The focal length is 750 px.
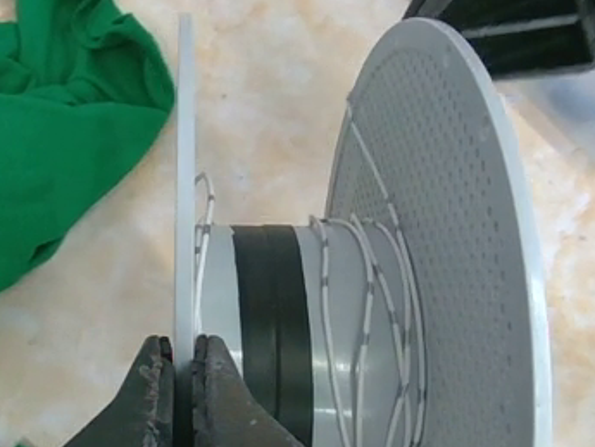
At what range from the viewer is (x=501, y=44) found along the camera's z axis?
0.935 ft

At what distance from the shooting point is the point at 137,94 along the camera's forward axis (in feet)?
1.42

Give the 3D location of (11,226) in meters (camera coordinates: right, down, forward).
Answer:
(-0.145, 0.001, 0.362)

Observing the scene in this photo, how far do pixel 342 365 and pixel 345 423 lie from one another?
14 millimetres

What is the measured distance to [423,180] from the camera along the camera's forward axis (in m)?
0.19

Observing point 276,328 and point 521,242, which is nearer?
point 521,242

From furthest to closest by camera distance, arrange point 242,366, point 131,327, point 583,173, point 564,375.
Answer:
point 583,173
point 564,375
point 131,327
point 242,366

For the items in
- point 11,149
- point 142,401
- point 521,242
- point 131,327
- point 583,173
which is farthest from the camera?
point 583,173

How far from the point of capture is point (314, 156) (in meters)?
0.46

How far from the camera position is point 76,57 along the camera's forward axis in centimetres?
42.9

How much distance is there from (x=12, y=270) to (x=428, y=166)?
0.838ft

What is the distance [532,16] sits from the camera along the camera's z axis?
0.27 meters

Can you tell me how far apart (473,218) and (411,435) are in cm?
5.5

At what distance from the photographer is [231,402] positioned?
0.344 ft

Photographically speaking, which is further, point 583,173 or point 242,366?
point 583,173

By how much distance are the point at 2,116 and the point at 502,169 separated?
0.952 feet

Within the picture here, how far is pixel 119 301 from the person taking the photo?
1.319ft

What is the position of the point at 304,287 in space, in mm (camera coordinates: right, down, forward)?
(1, 17, 194)

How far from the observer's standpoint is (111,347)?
1.286 feet

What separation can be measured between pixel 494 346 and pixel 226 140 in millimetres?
317

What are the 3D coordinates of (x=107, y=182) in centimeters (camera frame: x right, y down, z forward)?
(-10.3, -2.3, 39.7)

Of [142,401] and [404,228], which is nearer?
[142,401]

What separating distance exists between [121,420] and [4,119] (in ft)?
1.02
